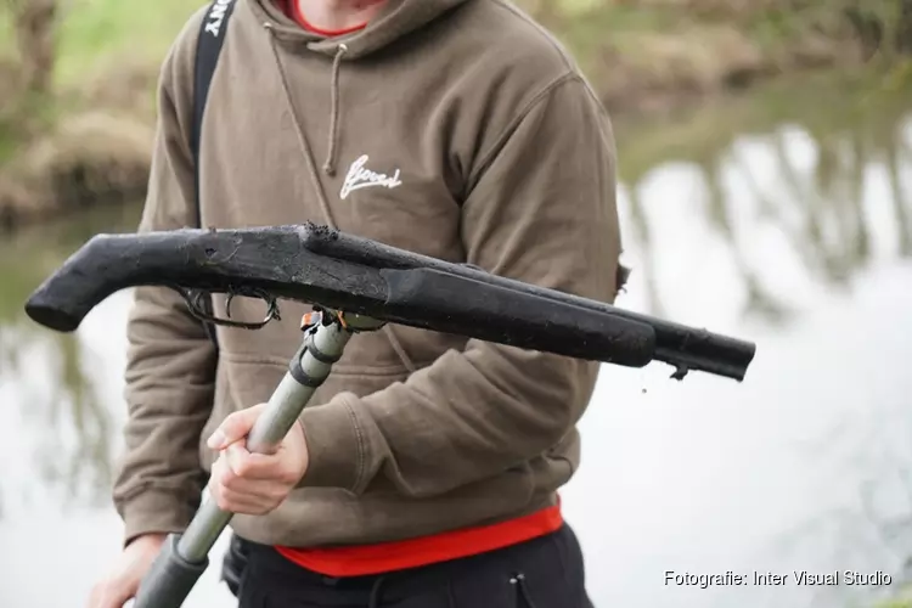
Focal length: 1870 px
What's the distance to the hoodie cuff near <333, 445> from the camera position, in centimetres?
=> roughly 176.0 centimetres
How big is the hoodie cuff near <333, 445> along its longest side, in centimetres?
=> roughly 8.3 centimetres
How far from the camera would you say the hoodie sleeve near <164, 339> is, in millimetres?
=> roughly 2100 millimetres
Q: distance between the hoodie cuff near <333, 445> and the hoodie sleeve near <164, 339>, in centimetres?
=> roughly 41.2 centimetres
